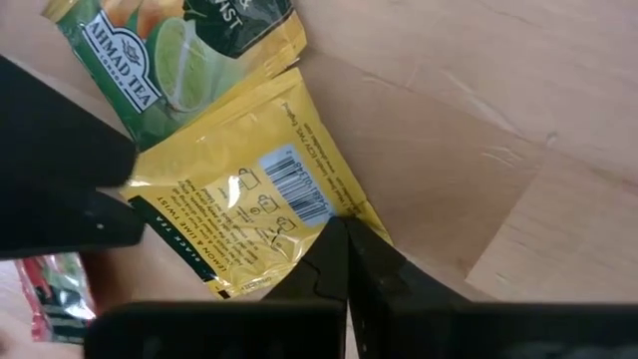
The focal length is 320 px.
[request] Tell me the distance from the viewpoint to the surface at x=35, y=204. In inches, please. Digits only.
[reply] 4.3
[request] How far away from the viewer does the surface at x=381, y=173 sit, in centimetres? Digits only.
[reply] 10.0
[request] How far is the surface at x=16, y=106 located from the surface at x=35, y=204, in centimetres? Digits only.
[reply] 5.6
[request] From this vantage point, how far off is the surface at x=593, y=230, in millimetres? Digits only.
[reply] 88
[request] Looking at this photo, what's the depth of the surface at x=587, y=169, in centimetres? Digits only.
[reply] 8.5
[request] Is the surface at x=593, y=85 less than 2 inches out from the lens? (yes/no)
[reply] no
